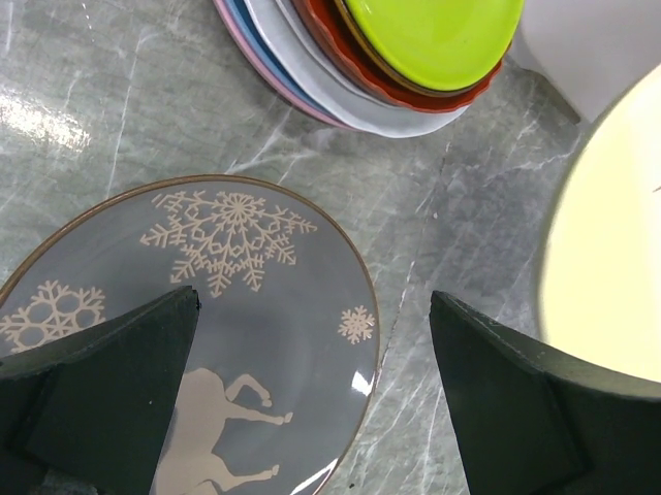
the depth at the spot at column 99, row 399? Round it. Use a full sentence.
=> In camera coordinates, the spot at column 99, row 399 has a depth of 9 centimeters.
the depth at the spot at column 636, row 74? Round it. Use a full sentence.
=> In camera coordinates, the spot at column 636, row 74 has a depth of 32 centimeters.
the depth at the spot at column 136, row 200? Round it. Use a full sentence.
=> In camera coordinates, the spot at column 136, row 200 has a depth of 18 centimeters.
the depth at the spot at column 415, row 455? Round it. Use a full sentence.
=> In camera coordinates, the spot at column 415, row 455 has a depth of 35 centimeters.
the depth at the spot at column 241, row 284? Round it. Use a full sentence.
=> In camera coordinates, the spot at column 241, row 284 has a depth of 23 centimeters.
the depth at the spot at column 317, row 393? Round it. Use a full sentence.
=> In camera coordinates, the spot at column 317, row 393 has a depth of 26 centimeters.
Please give distance of the spot at column 136, row 200 from the spot at column 119, row 104. Round it. Use a full sentence.
=> The spot at column 119, row 104 lies at a distance from the spot at column 136, row 200 of about 5 centimeters.
